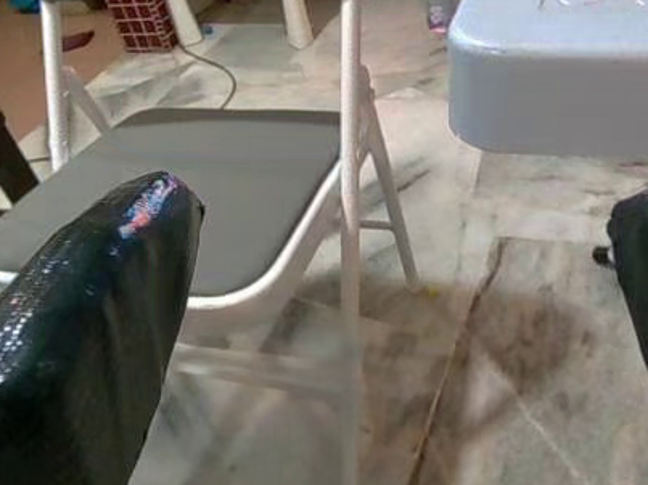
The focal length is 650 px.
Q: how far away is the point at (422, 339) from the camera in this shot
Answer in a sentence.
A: From where the picture was taken, the point at (422, 339) is about 42.0 in away.
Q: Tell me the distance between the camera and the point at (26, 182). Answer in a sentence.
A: The distance from the camera to the point at (26, 182) comes out to 40.4 in.
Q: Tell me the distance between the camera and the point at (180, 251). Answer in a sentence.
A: The picture puts the point at (180, 251) at a depth of 3.8 in.
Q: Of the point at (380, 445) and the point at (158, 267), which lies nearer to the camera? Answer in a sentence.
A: Looking at the point at (380, 445) and the point at (158, 267), the camera sits closer to the point at (158, 267).
